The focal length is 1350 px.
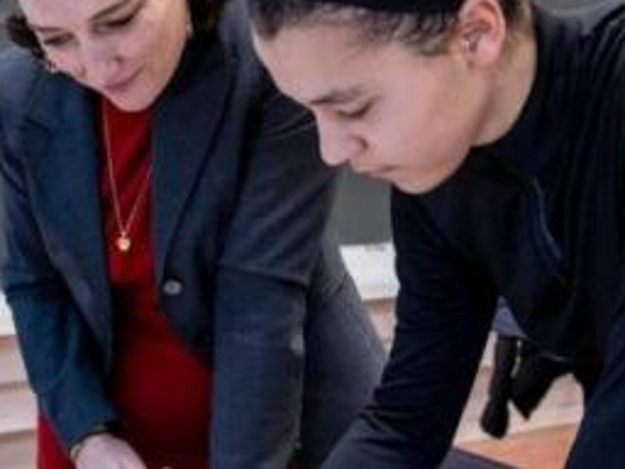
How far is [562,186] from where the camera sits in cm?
104

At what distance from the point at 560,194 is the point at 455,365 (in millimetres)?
226

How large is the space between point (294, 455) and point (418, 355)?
13.6 inches

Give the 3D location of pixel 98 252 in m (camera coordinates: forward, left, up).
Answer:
(1.43, 0.23, -0.02)

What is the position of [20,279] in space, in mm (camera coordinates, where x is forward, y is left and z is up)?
(1524, 333, -51)

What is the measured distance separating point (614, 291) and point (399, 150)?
7.5 inches

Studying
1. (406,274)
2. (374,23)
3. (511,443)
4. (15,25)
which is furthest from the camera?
(511,443)

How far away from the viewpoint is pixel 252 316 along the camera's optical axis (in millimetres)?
1391

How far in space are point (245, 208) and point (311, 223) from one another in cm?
7

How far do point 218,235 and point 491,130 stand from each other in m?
0.43

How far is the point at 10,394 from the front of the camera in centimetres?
307

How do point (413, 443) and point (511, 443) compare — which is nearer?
point (413, 443)

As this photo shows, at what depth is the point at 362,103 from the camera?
974 mm

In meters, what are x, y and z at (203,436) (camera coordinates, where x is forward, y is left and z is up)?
(1.53, 0.12, -0.23)

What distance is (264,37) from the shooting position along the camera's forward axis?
99cm

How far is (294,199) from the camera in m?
1.41

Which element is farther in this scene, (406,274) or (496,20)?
(406,274)

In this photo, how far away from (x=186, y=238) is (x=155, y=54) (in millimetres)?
188

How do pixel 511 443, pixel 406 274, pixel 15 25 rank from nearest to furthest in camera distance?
pixel 406 274, pixel 15 25, pixel 511 443

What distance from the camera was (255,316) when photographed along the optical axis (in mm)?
1391

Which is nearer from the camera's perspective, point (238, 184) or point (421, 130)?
point (421, 130)

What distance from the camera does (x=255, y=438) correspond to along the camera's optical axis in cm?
139

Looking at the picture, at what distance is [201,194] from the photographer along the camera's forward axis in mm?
1384
